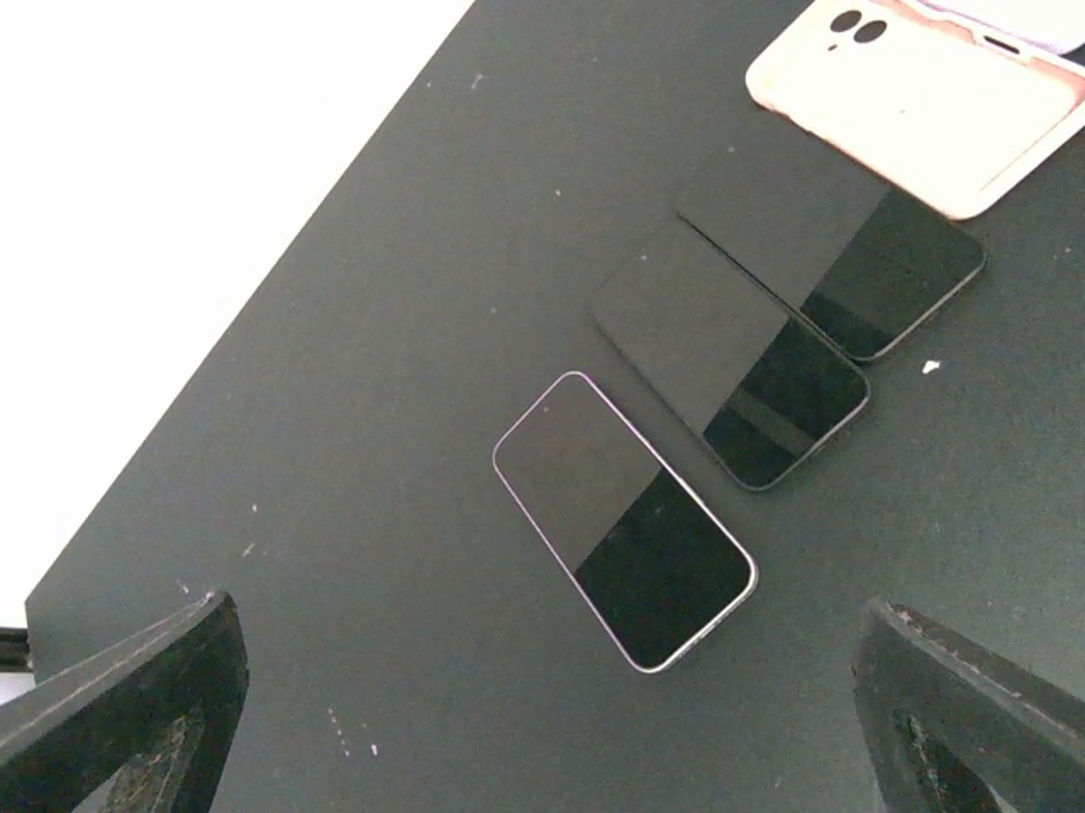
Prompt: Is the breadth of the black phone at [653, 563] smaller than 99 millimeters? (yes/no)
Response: Yes

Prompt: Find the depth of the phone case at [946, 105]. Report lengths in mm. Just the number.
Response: 303

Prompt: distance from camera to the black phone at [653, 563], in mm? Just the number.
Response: 304

